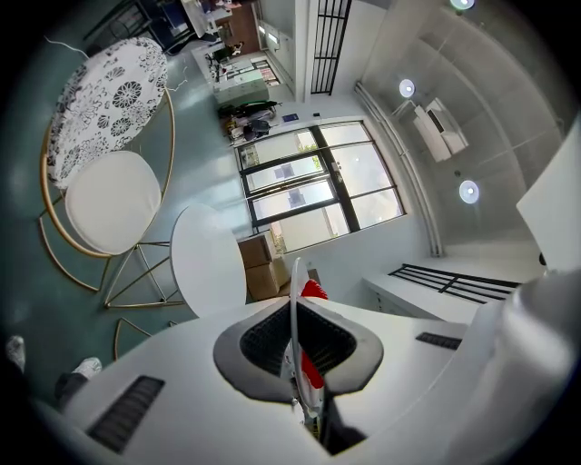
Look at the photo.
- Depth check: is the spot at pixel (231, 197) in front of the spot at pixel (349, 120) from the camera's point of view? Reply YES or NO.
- YES
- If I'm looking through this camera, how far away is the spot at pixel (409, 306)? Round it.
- 1.6 m
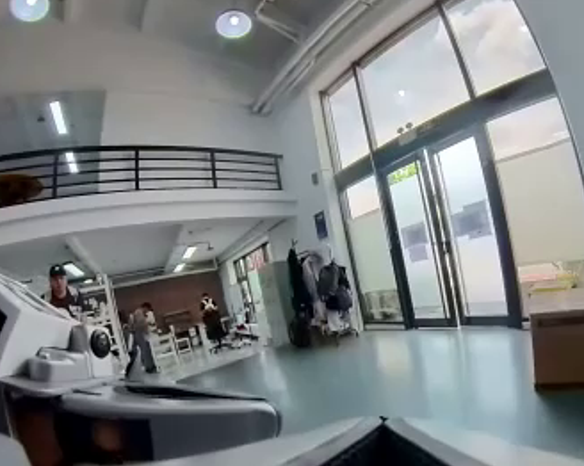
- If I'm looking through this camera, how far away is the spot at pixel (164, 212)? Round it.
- 4.0 m
